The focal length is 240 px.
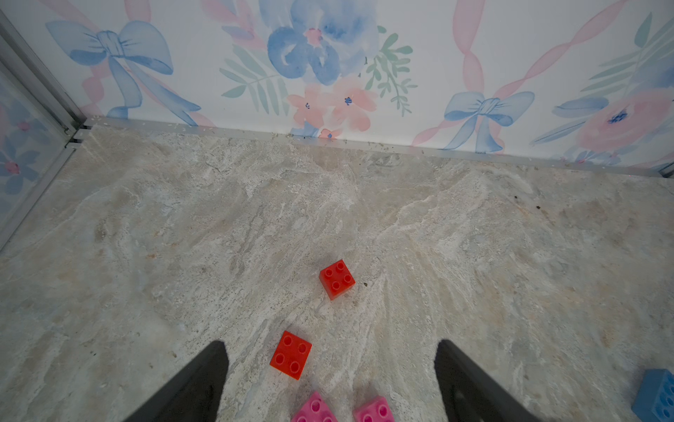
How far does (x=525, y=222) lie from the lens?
0.38 metres

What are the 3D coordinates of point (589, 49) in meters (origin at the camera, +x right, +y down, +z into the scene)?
(0.361, -0.218, 0.330)

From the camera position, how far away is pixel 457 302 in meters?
0.30

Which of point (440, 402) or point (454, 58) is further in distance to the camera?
point (454, 58)

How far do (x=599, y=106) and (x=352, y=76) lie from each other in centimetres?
42.5

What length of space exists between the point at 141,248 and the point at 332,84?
1.083 feet

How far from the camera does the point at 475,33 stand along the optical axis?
313 mm

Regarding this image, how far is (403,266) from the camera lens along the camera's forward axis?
313 millimetres

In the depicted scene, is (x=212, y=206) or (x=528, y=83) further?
(x=528, y=83)

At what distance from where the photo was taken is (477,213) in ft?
1.23

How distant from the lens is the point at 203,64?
33.7 cm

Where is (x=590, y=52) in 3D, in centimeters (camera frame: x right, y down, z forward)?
(36.6, -21.5, 33.4)

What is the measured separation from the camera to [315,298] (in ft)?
0.92

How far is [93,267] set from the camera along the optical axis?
0.27 meters

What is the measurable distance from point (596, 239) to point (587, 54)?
0.26 meters

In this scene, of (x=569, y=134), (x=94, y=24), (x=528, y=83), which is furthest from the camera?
(x=569, y=134)

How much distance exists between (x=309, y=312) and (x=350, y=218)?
13.3cm

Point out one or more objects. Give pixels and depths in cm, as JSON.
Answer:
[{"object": "red square brick", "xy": [291, 355], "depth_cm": 23.2}]
